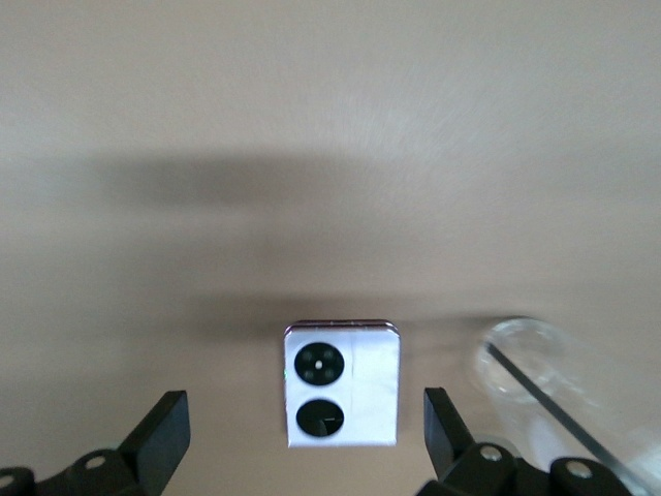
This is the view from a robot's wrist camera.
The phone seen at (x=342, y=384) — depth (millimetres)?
approximately 256 millimetres
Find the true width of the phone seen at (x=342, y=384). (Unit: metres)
approximately 0.073 metres
